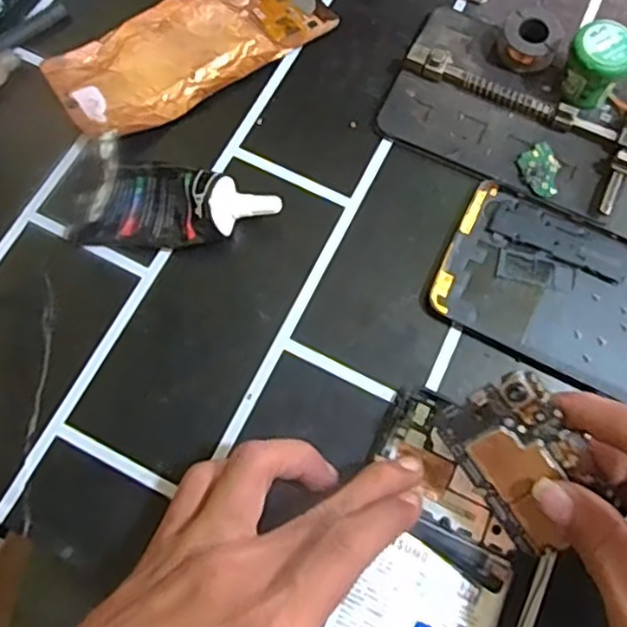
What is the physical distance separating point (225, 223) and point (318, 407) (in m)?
0.095

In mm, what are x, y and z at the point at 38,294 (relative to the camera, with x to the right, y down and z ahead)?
(-128, -13, 330)

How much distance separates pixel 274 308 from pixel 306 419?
5.2 cm

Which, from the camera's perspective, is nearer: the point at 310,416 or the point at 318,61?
the point at 310,416

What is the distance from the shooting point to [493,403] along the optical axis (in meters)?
0.260

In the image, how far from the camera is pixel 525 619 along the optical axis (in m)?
0.292

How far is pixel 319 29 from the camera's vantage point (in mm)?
357

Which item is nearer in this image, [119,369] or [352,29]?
[119,369]

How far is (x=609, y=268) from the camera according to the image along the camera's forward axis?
1.033ft

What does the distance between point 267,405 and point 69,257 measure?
0.118m

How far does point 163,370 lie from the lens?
324 millimetres

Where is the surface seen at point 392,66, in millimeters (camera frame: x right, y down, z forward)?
(44, -137, 351)

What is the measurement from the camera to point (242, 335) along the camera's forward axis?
32.3cm

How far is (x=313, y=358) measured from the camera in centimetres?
32.0

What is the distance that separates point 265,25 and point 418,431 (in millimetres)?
229

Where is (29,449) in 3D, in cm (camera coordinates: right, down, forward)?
(-11.9, 5.3, 31.3)

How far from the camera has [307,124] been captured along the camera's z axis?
0.348m

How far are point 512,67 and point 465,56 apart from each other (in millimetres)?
26

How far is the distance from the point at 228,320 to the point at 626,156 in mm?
208

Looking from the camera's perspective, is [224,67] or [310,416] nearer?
[310,416]

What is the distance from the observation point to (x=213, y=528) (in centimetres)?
25.9
